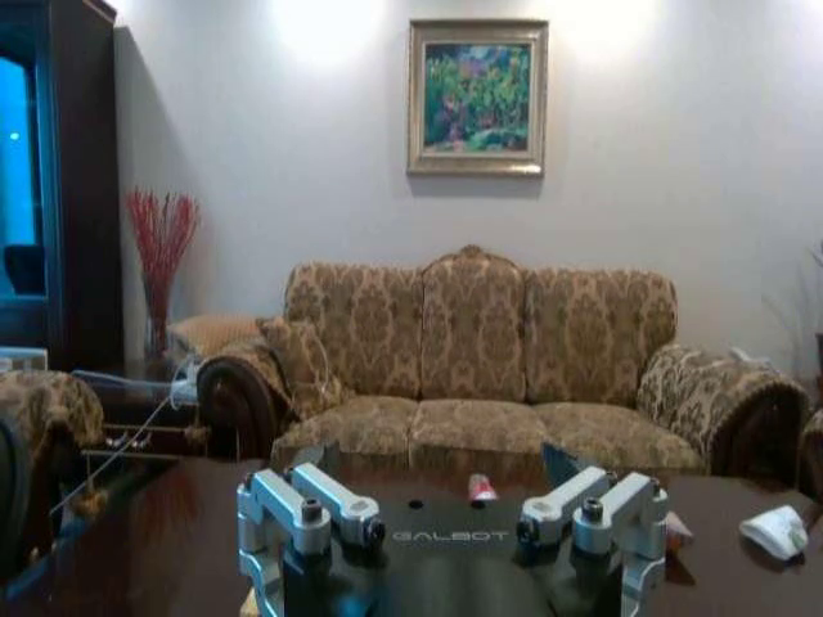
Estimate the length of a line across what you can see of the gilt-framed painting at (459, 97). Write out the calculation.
Actual size ~ 79.8 cm
Edges: (408, 97), (547, 98)
Apparent size = sqrt((547 - 408)**2 + (98 - 97)**2) = 139 px
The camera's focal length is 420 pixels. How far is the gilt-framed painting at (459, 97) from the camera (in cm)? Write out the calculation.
Depth = focal length * actual size / apparent size = 420 * 79.8 / 139 = 241.1 cm
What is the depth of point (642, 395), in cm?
199.5
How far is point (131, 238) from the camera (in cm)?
259.4
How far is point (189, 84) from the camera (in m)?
2.543
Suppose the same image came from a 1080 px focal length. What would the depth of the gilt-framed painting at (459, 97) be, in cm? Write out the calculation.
Depth = focal length * actual size / apparent size = 1080 * 79.8 / 139 = 620.0 cm
